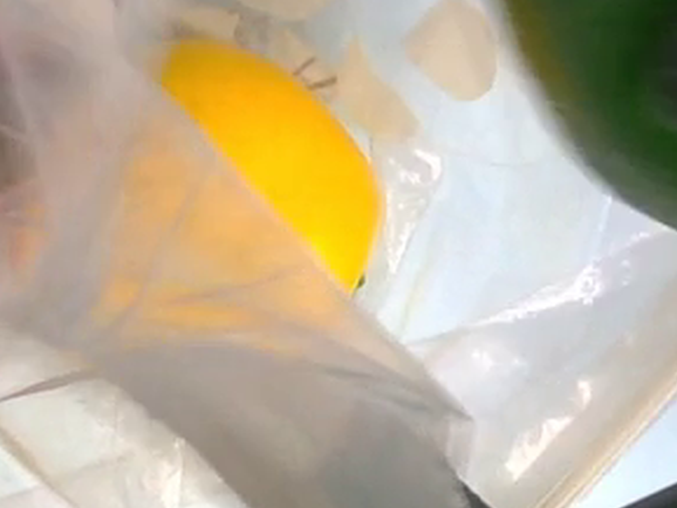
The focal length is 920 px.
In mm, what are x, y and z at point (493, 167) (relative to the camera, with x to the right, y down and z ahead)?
(50, -29, 298)

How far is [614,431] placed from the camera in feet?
1.14

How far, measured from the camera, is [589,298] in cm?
32.9

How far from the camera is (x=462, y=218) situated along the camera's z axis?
11.81 inches

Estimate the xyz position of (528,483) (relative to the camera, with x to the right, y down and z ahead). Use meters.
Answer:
(0.071, 0.085, 0.336)

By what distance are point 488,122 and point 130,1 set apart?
4.62 inches

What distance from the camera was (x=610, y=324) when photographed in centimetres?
33.5

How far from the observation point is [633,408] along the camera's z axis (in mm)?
348

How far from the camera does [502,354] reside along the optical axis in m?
0.32

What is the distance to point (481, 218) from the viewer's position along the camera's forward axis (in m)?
0.30

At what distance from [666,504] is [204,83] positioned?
274 mm

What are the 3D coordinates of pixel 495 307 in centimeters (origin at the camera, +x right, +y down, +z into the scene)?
(5.4, 1.8, 31.4)

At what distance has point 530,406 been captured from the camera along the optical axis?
12.99 inches

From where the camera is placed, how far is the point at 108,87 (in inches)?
8.82
